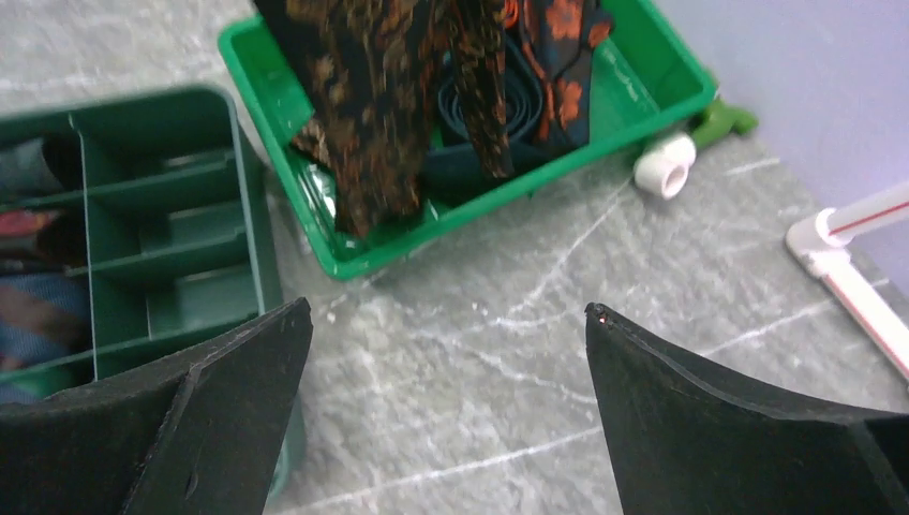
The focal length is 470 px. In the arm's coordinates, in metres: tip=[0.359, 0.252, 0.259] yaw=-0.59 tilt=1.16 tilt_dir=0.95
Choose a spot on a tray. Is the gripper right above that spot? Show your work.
Tray: pixel (515, 193)
Where the gripper would land: (438, 364)
Offset right in the picture: about 0.059 m
Offset up in the picture: about 0.128 m
Picture right, in the arm's axes = (cos(yaw), sin(yaw)) = (cos(-0.59), sin(-0.59)) = (0.831, -0.556)
Picture up, in the arm's axes = (-sin(yaw), cos(yaw)) = (0.556, 0.831)
Move = offset right * picture right + offset up * picture up = 0.059 * (0.831, -0.556) + 0.128 * (0.556, 0.831) = (0.120, 0.074) m
New position = tip + move = (0.359, 0.252) + (0.120, 0.074) = (0.479, 0.326) m
Distance to move = sqrt(0.120^2 + 0.074^2) = 0.141 m
Lined up (within 0.02 m)? 0.141 >= 0.02, so no
